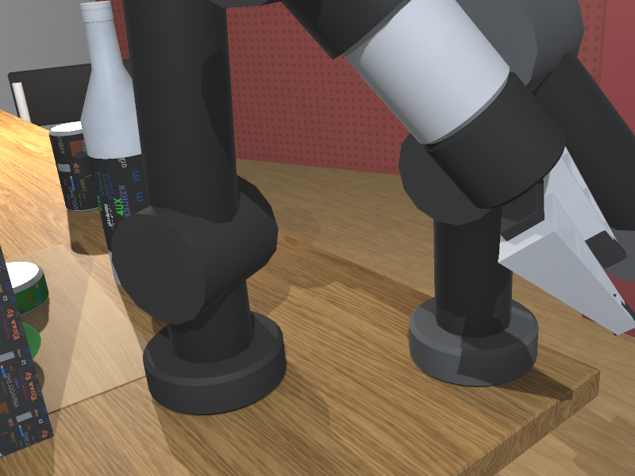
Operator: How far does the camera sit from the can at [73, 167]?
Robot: About 0.996 m
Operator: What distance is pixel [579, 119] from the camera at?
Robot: About 0.502 m
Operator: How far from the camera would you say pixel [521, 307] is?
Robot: About 0.603 m
